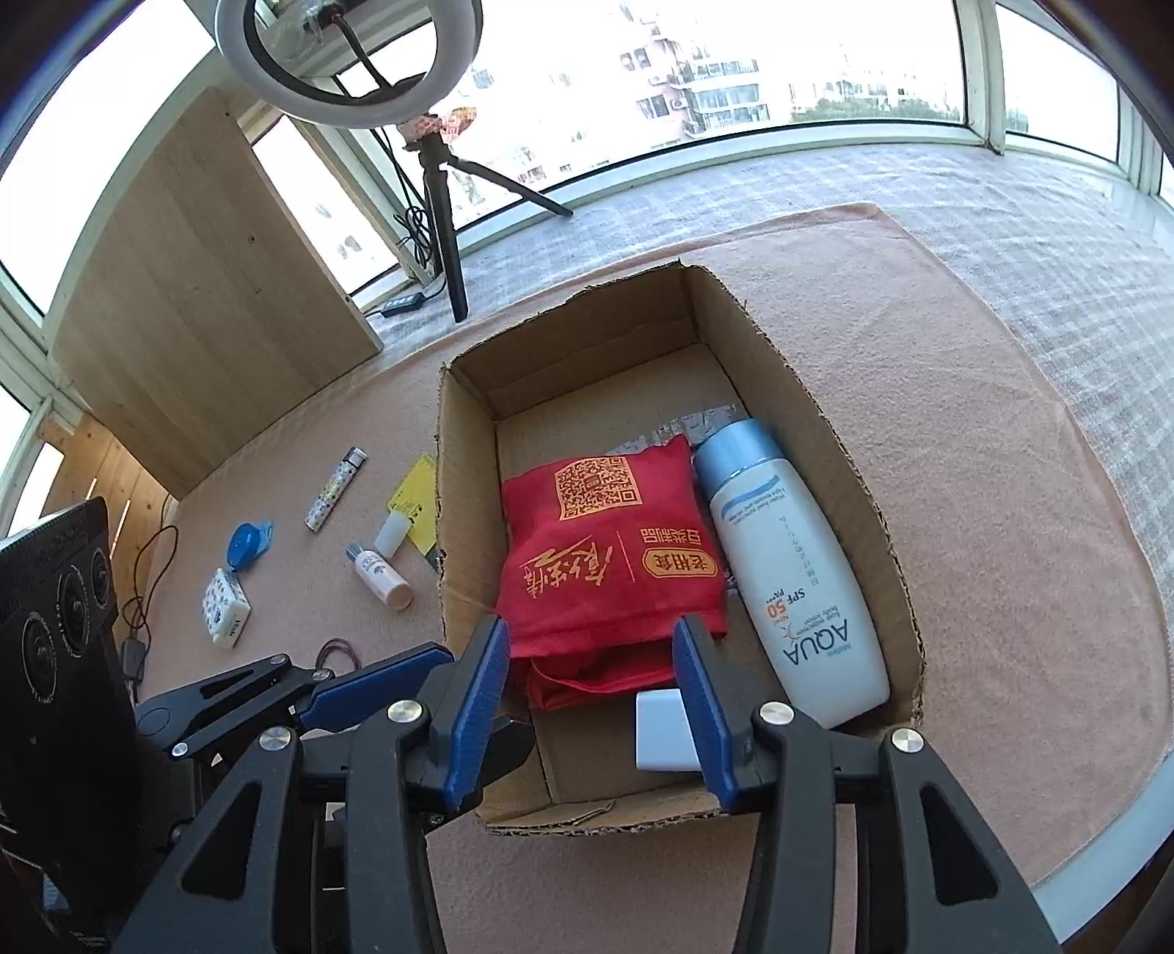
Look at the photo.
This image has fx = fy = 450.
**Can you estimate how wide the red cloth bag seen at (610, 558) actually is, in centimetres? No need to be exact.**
about 10 cm

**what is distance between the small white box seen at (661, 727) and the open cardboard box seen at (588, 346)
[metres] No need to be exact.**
about 0.22 m

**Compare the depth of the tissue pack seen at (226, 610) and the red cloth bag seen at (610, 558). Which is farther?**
the tissue pack

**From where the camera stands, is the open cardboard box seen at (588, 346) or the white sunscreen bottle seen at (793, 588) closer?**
the white sunscreen bottle

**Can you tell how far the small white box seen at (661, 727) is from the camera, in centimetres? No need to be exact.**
about 16 cm

